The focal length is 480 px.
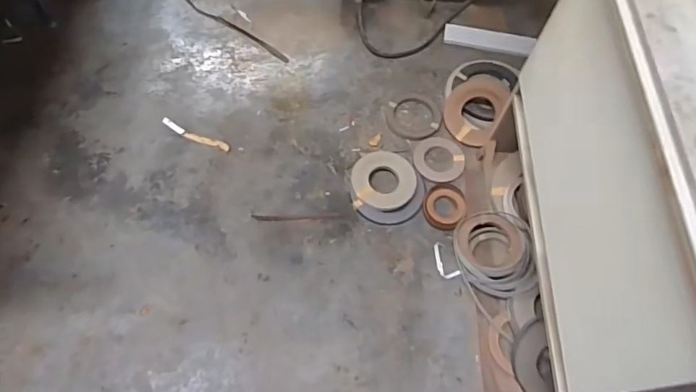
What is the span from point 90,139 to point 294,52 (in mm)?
905

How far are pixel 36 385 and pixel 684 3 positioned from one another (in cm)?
184.8

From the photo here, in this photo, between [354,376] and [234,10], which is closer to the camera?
[354,376]

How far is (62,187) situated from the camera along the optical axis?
1.726m

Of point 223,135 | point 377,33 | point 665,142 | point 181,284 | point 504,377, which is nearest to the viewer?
point 665,142

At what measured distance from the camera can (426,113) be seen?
1925mm

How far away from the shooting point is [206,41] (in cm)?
212.6

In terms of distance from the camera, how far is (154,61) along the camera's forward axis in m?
2.081

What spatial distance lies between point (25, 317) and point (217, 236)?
0.605m

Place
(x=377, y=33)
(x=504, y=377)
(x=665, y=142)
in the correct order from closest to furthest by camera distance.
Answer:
1. (x=665, y=142)
2. (x=504, y=377)
3. (x=377, y=33)

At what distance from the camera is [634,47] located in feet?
2.646

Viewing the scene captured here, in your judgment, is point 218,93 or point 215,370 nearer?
point 215,370

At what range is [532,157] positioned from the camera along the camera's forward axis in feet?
4.374

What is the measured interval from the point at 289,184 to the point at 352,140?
310 mm

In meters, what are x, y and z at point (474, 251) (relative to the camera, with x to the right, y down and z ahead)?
(0.442, 0.193, 1.659)

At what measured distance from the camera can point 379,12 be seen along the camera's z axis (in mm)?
2151

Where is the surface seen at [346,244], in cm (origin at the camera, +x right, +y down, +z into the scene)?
(-0.4, 16.6, 164.3)

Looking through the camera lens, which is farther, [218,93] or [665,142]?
[218,93]

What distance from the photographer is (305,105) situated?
1955 millimetres

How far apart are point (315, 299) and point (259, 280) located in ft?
0.642

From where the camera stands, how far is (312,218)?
1676 mm

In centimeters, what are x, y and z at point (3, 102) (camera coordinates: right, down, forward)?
(-137.9, -37.5, 190.7)

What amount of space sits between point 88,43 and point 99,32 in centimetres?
7.5
